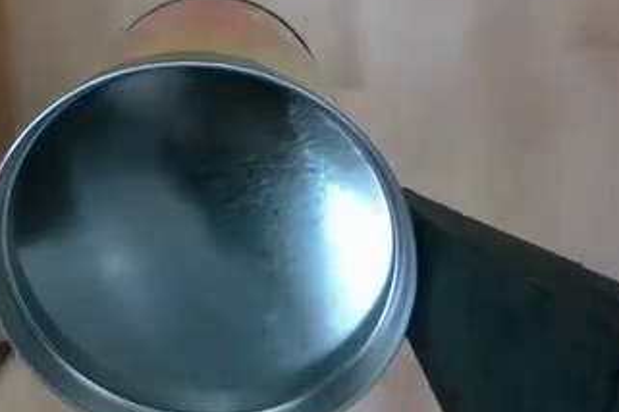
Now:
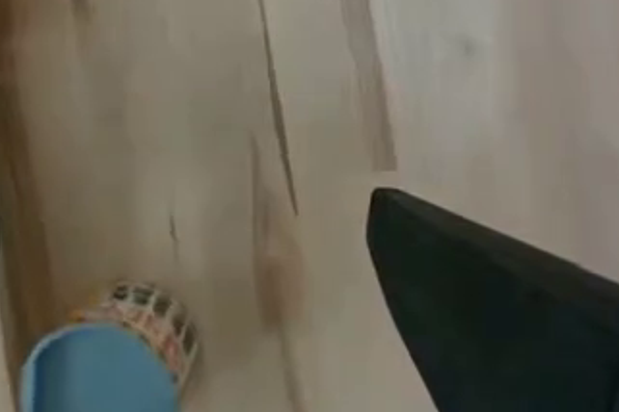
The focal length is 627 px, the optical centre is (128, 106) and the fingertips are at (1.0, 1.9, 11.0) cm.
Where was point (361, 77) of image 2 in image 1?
out of view
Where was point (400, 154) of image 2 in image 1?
[367, 73]
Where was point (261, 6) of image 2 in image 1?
out of view
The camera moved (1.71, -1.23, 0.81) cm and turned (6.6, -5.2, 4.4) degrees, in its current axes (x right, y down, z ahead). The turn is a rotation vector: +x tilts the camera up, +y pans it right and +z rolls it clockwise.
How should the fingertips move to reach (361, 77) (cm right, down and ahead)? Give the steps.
Match in image 1: out of view, so can't triangulate
Depth ≈ 26.4 cm
Right of the camera = (x − centre x) × depth ÷ focal length = (361 − 128) × 26.4 ÷ 627 = 9.8 cm
Down from the camera = (y − centre y) × depth ÷ focal length = (77 − 106) × 26.4 ÷ 627 = -1.2 cm
Offset = (right, down, depth) − fingertips = (9.8, -1.2, 26.4) − (1.0, 1.9, 11.0) = (8.8, -3.1, 15.4) cm
Between the fingers? no
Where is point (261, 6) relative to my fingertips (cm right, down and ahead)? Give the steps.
Match in image 1: out of view, so can't triangulate
Depth ≈ 27.3 cm
Right of the camera = (x − centre x) × depth ÷ focal length = (261 − 128) × 27.3 ÷ 627 = 5.8 cm
Down from the camera = (y − centre y) × depth ÷ focal length = (6 − 106) × 27.3 ÷ 627 = -4.4 cm
Offset = (right, down, depth) − fingertips = (5.8, -4.4, 27.3) − (1.0, 1.9, 11.0) = (4.8, -6.3, 16.3) cm
Between the fingers? no
